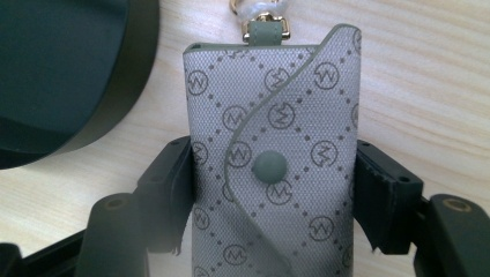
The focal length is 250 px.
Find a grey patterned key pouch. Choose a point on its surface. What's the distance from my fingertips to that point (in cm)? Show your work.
Where the fingertips would meet: pixel (264, 152), depth ~ 11.2 cm
Grey patterned key pouch: pixel (272, 167), depth ~ 7.8 cm
Ahead = object depth - fingertip depth = 7.8 - 11.2 = -3.4 cm
Right of the fingertips ~ 0.0 cm
Down from the fingertips ~ 0.3 cm
Distance = sqrt(ahead**2 + right**2 + down**2) = sqrt((-3.4)**2 + 0.0**2 + 0.3**2) = 3.4 cm
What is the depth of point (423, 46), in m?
0.118
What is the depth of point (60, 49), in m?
0.128
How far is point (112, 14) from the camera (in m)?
0.123
